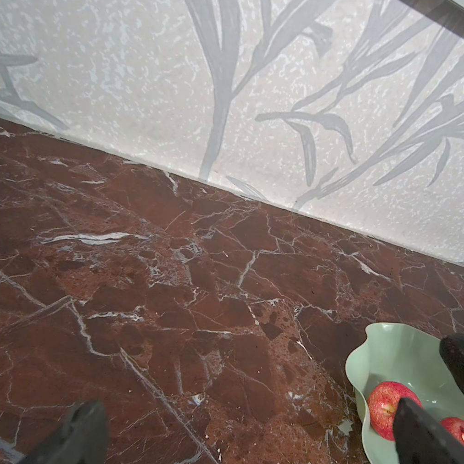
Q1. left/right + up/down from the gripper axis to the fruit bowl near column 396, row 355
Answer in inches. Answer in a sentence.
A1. The alignment correction needed for the fruit bowl near column 396, row 355 in gripper coordinates is 7.7 inches right and 8.6 inches down.

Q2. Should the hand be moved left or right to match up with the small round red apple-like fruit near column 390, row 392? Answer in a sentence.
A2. In this image, the small round red apple-like fruit near column 390, row 392 sits on the gripper's right.

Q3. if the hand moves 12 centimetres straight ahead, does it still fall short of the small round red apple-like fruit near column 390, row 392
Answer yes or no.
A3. yes

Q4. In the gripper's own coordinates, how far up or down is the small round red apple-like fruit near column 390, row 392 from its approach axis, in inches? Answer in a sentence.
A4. For the arm to point straight at the small round red apple-like fruit near column 390, row 392, its up/down shift in the gripper's frame is 8.2 inches down.

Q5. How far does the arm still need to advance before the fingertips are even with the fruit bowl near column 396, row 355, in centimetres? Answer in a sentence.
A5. Along the gripper's pointing direction, the fruit bowl near column 396, row 355 lies ahead of the fingertips by 23.4 centimetres.

